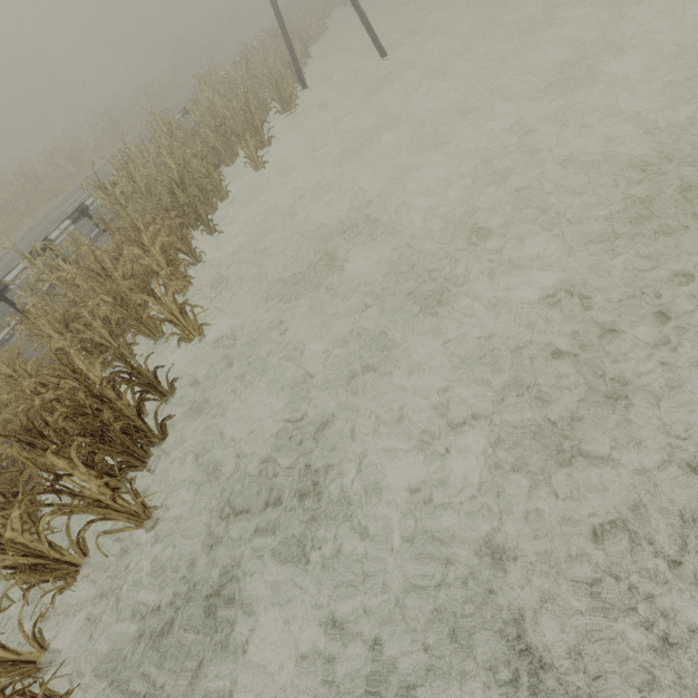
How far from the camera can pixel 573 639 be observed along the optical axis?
8.83 ft

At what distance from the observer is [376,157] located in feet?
31.5

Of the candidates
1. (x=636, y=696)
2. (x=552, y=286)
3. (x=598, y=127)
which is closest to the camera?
(x=636, y=696)

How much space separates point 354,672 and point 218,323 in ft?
18.9

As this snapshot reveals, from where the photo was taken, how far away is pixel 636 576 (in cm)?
279

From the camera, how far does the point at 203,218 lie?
8892mm

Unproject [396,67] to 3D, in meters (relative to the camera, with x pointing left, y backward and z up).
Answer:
(-2.01, -14.82, 11.82)

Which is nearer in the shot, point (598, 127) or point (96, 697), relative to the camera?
point (96, 697)

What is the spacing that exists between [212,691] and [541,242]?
6725 mm

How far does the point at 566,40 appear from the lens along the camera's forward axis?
10.2 m

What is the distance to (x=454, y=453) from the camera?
3.87m

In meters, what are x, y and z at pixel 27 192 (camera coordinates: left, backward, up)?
(17.72, -19.69, 8.66)

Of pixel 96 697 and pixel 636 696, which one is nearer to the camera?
pixel 636 696

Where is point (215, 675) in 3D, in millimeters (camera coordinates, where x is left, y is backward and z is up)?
(1232, -3323, -3007)

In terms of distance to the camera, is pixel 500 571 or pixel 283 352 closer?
pixel 500 571

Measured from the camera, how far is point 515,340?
452 centimetres

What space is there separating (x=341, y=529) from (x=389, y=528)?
52cm

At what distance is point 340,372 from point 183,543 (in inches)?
112

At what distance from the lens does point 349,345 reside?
5445 mm

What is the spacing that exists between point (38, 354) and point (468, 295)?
8881 mm

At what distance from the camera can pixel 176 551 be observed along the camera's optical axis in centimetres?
424

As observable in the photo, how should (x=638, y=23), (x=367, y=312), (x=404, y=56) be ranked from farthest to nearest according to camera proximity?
(x=404, y=56) → (x=638, y=23) → (x=367, y=312)

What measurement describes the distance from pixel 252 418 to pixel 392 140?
28.8ft
